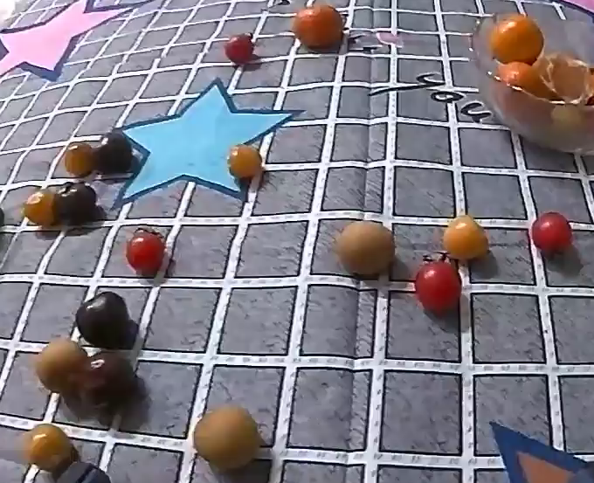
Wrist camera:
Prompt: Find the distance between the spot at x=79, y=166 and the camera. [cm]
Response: 34.4

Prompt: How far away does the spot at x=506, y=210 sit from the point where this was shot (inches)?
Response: 11.0

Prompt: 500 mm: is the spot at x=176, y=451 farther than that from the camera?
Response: nope

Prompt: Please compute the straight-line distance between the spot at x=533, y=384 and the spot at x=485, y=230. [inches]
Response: 3.6

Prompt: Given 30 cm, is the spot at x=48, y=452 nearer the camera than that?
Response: yep

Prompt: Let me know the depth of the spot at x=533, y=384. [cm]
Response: 21.3

